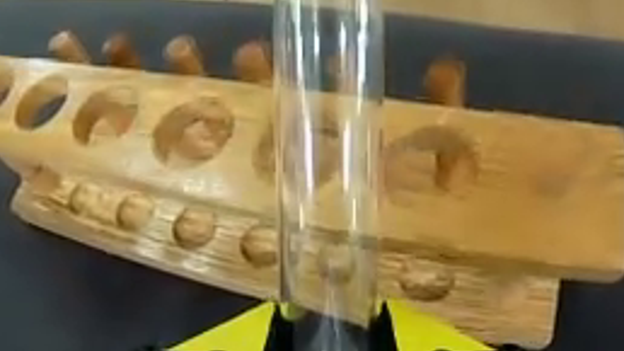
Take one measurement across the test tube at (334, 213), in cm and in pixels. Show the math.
True size ≈ 2.0 cm
Endpoints: (279, 213), (378, 213)
Size in the image = 378 − 279 = 99 px
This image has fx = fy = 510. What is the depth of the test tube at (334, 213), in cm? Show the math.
Distance = focal length × true size / size in the image = 510 × 2.0 / 99 = 10.3 cm
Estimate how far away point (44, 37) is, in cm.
30.0
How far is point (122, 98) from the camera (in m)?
0.138
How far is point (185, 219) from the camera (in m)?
0.192
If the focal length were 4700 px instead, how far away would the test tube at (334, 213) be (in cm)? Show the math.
Distance = focal length × true size / size in the image = 4700 × 2.0 / 99 = 94.9 cm
